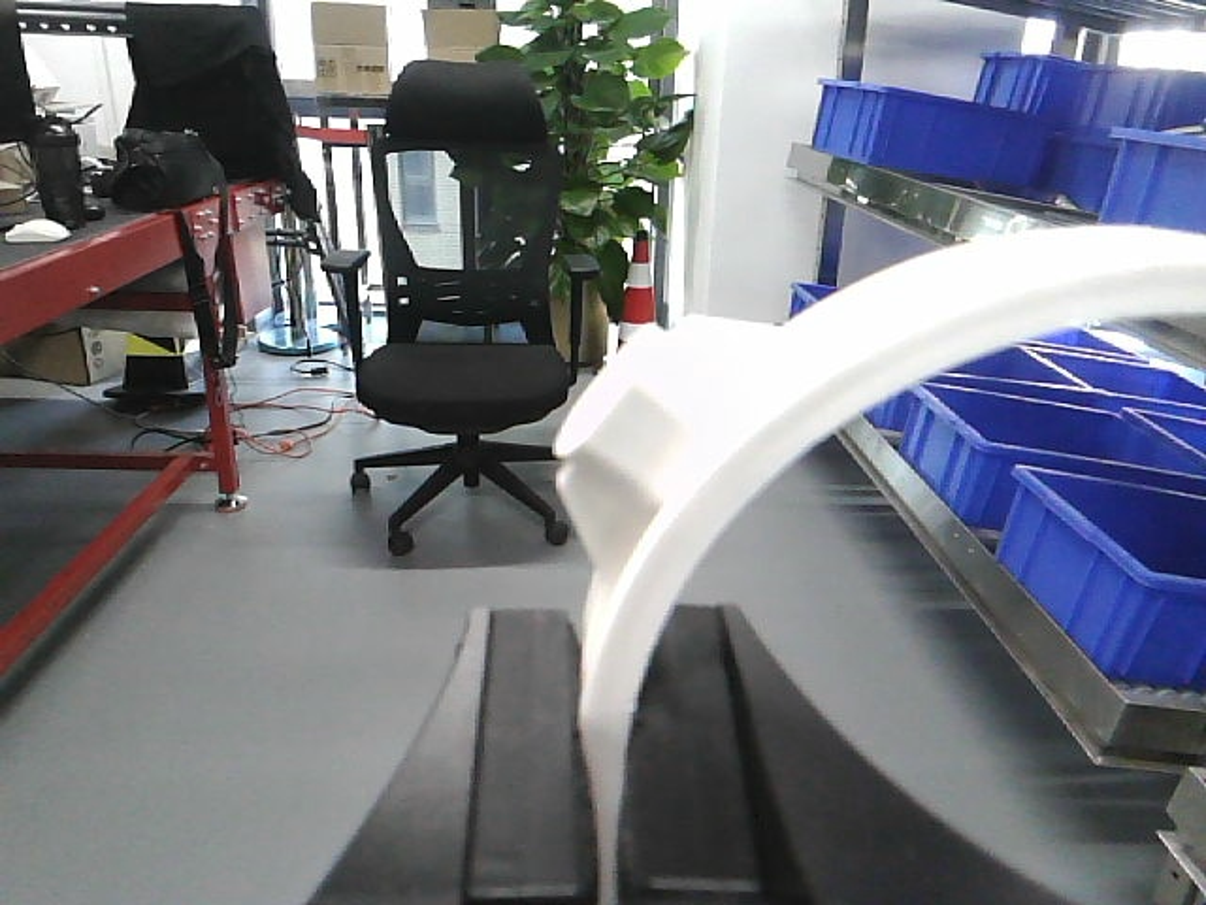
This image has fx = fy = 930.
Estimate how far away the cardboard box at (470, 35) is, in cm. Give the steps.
Real size ~ 23.8 cm
Edges: (426, 35), (498, 35)
Size in pixels = 498 - 426 = 72 px
Depth = focal length * real size / size in pixels = 930 * 23.8 / 72 = 307.4 cm
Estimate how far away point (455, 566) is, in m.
2.129
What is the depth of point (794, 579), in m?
2.130
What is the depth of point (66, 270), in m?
1.626
